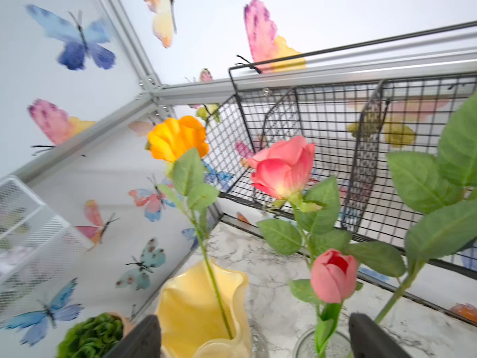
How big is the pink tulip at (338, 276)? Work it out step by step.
Physical size ≈ 3.5 cm
Opposite edges: (311, 274), (356, 278)
Apparent size = √((356 − 311)² + (278 − 274)²) = 45 px
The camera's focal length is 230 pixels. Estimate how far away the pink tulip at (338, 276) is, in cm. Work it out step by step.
Distance = focal length × physical size ÷ apparent size = 230 × 3.5 ÷ 45 = 17.9 cm
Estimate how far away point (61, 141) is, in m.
0.46
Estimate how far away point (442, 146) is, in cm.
14.3
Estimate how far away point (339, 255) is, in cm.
18.7
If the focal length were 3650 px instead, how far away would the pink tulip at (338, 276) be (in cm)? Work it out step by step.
Distance = focal length × physical size ÷ apparent size = 3650 × 3.5 ÷ 45 = 283.9 cm
